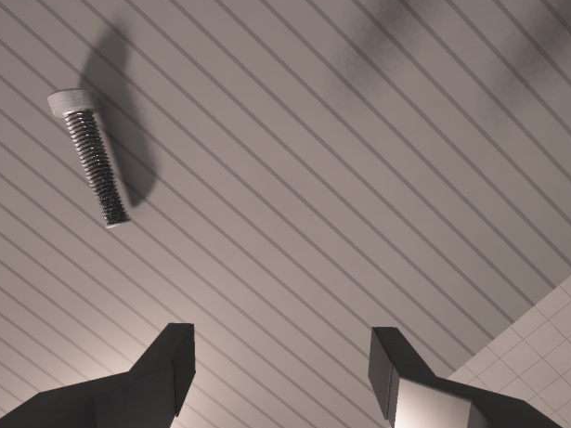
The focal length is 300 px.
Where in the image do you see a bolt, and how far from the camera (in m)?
[90, 148], 0.135 m

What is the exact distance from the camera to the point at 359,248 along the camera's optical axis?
0.155m

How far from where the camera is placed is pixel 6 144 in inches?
5.91

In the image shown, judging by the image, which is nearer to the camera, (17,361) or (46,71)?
(46,71)

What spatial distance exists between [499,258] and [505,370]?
0.225 feet

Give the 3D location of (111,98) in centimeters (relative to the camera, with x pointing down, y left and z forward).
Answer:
(-5.6, 8.4, 14.4)

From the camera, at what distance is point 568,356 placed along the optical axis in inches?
6.54

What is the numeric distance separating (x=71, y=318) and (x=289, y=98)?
0.169 m

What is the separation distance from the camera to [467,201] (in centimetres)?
14.9

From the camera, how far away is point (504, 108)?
0.140 metres

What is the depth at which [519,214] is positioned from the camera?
15.0 centimetres

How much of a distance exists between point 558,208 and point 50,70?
10.10 inches

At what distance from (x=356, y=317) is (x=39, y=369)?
0.613ft

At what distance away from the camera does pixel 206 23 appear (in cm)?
13.6

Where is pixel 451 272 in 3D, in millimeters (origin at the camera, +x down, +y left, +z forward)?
(31, -87, 157)

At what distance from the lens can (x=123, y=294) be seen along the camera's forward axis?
0.540ft

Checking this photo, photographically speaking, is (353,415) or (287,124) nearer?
(287,124)
